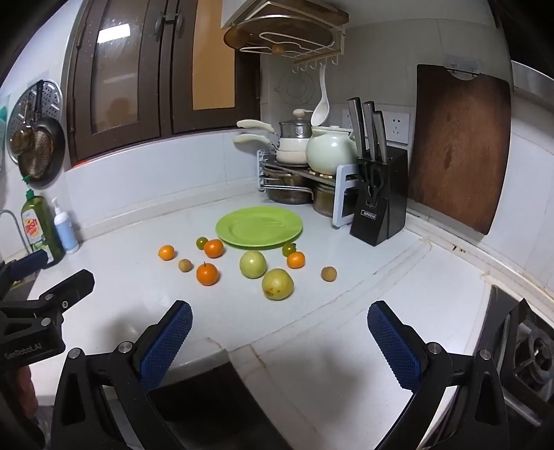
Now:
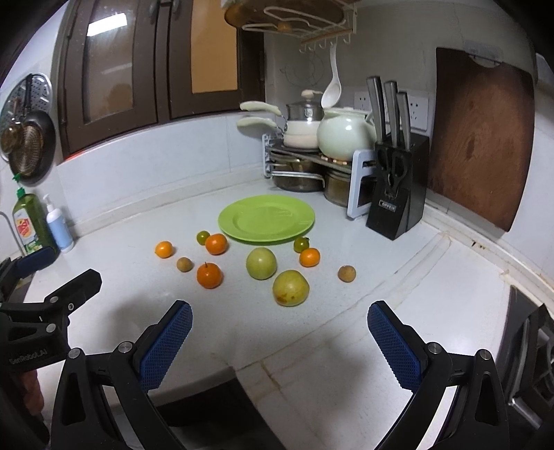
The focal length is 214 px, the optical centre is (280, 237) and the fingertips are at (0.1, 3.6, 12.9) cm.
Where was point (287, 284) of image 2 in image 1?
[273, 280]
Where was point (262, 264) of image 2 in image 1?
[254, 265]
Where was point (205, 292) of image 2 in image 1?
[203, 288]
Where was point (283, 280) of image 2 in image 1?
[270, 277]
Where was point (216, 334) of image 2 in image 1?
[212, 323]
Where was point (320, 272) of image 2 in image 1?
[304, 272]
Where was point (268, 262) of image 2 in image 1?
[258, 263]
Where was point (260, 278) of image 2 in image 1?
[251, 277]
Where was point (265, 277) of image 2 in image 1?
[256, 276]
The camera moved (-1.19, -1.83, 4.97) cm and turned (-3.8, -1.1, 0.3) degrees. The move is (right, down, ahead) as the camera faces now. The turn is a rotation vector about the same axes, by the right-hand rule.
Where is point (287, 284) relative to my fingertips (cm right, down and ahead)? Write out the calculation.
Match in image 1: (273, 280)
Lens distortion: small
Without the rotation = (273, 280) rotated by (3.8, 1.1, -0.3) degrees = (277, 265)
Shift in y = 265 - 284 = -19 px
Pixels from centre = 265 - 237 = 28 px
Depth = (focal length × move down - pixels from centre × move ahead) / shift = (214 × (-1.83) - 28 × 4.97) / (-19) = (-391.62 - 139.16) / (-19) = -530.78 / (-19) = 27.9 cm
Right of the camera ≈ 0.9 cm
Down from the camera ≈ 6.3 cm
From the fingertips = (right, down, depth) - fingertips = (0.9, 6.3, 27.9) - (0.1, 3.6, 12.9) = (0.8, 2.7, 15.0) cm
Would the fingertips close on that exact spot? no
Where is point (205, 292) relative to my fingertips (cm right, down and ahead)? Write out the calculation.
Match in image 1: (203, 288)
Lens distortion: small
Without the rotation = (203, 288) rotated by (3.8, 1.1, -0.3) degrees = (209, 273)
Shift in y = 273 - 292 = -19 px
Pixels from centre = 273 - 237 = 36 px
Depth = (focal length × move down - pixels from centre × move ahead) / shift = (214 × (-1.83) - 36 × 4.97) / (-19) = (-391.62 - 178.92) / (-19) = -570.54 / (-19) = 30.0 cm
Right of the camera ≈ -11.4 cm
Down from the camera ≈ 8.3 cm
From the fingertips = (right, down, depth) - fingertips = (-11.4, 8.3, 30.0) - (0.1, 3.6, 12.9) = (-11.5, 4.7, 17.1) cm
Would the fingertips close on that exact spot? no
